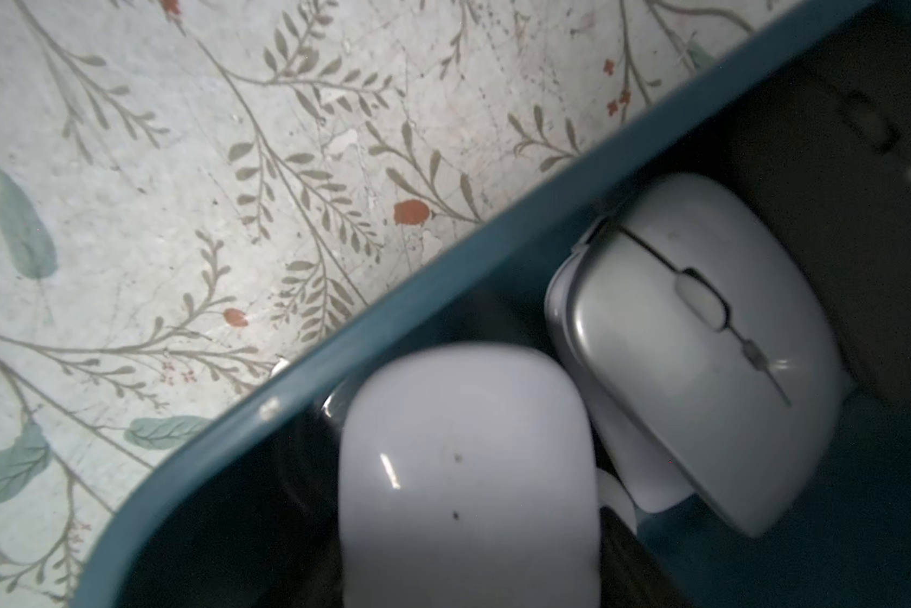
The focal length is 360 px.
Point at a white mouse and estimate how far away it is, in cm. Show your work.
Pixel: (464, 477)
Endpoints: (338, 496), (598, 496)
Apparent size = 598 - 338 = 260 px
True size ≈ 5.1 cm
Depth = focal length * true size / apparent size = 360 * 5.1 / 260 = 7.1 cm
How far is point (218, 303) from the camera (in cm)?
10.7
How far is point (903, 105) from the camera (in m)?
0.083
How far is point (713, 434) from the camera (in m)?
0.090
